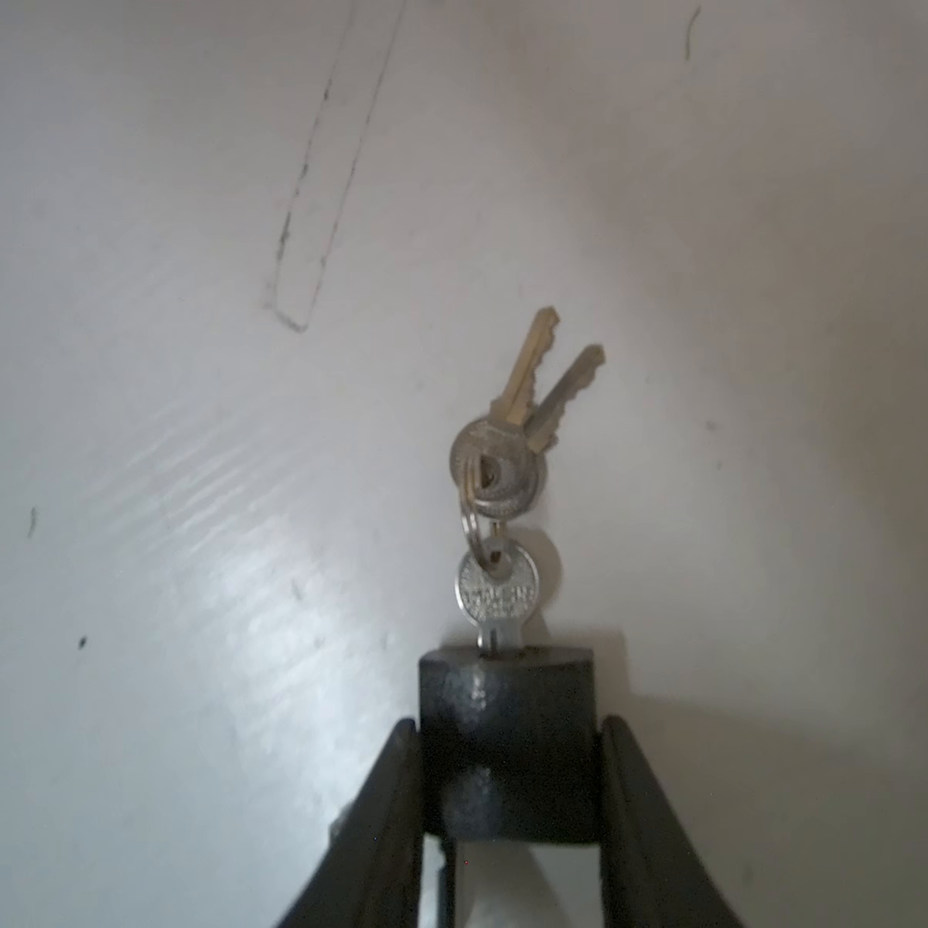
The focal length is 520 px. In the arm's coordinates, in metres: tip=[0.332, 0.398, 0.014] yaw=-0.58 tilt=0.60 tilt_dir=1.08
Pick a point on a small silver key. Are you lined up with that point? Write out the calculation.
Small silver key: at (496, 601)
Where the gripper would land if it went straight down: (506, 748)
Gap right in the picture ≈ -0.002 m
Gap up in the picture ≈ 0.024 m
Picture right, in the arm's axes = (cos(yaw), sin(yaw)) = (cos(-0.58), sin(-0.58)) = (0.836, -0.548)
Picture up, in the arm's axes = (-sin(yaw), cos(yaw)) = (0.548, 0.836)
Move = gap right × picture right + gap up × picture up = -0.002 × (0.836, -0.548) + 0.024 × (0.548, 0.836) = (0.011, 0.021) m
Target = tip + move = (0.332, 0.398) + (0.011, 0.021) = (0.343, 0.419) m
Distance to move = √(0.011² + 0.021²) = 0.024 m
Lined up (within 0.02 m)? 0.024 ≥ 0.02, so no
